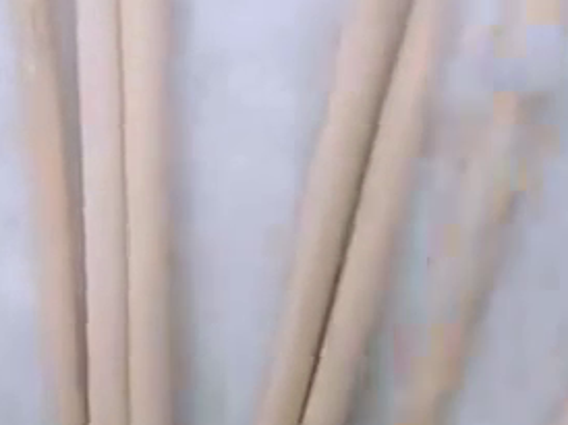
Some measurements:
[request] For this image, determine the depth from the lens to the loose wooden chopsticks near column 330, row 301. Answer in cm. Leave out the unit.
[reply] 14.3
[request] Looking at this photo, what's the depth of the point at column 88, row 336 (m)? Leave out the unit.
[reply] 0.148
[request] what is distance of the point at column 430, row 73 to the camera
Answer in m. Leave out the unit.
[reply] 0.135
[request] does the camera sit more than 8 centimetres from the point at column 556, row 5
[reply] yes
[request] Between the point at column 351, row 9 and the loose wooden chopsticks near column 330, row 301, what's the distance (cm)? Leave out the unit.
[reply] 4.2
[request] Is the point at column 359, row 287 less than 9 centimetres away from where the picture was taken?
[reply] no
